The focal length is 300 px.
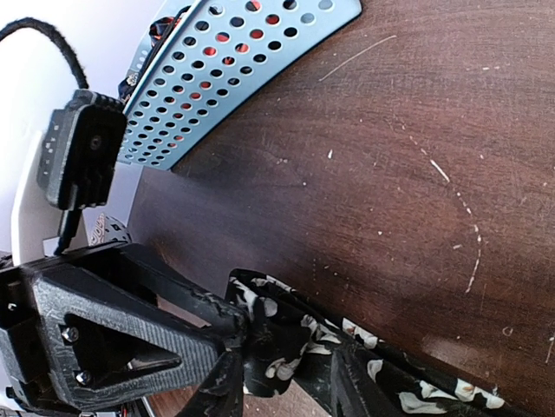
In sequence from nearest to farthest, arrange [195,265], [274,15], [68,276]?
[68,276], [274,15], [195,265]

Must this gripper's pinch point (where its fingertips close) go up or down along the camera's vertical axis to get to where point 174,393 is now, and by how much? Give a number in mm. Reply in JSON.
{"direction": "down", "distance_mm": 112}

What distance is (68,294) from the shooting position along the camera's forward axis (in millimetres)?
85

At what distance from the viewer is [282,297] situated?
0.139 m

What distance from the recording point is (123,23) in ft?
1.271

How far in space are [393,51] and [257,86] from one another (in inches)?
4.31

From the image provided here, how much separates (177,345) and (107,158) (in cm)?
9.0

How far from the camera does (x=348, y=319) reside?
0.121 meters

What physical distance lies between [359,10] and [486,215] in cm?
14.2

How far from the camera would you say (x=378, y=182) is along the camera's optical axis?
12.6 centimetres

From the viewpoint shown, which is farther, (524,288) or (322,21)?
(322,21)

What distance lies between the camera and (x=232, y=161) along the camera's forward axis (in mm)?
222

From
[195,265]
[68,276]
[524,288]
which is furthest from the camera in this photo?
[195,265]

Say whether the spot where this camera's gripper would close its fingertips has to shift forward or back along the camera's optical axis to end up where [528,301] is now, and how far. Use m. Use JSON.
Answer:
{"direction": "back", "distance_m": 0.022}

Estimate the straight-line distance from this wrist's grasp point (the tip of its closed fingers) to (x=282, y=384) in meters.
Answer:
0.028

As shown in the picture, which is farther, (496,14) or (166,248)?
(166,248)

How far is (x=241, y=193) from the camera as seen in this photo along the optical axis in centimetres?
20.3

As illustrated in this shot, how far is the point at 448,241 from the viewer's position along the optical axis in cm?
9.7

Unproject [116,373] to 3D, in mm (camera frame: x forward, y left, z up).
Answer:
(99, 71, -72)

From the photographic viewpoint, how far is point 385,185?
12.3cm

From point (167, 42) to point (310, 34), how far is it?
91 mm

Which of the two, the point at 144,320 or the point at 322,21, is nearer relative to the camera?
the point at 144,320

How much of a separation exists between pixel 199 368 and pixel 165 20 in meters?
0.383

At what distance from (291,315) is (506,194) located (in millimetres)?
100

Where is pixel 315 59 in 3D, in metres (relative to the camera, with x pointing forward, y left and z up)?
(0.179, -0.022, 0.097)

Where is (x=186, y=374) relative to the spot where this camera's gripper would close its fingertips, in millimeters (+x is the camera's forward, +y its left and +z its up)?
(0, 36, -7)

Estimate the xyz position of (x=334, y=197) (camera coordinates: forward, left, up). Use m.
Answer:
(0.143, -0.026, 0.004)
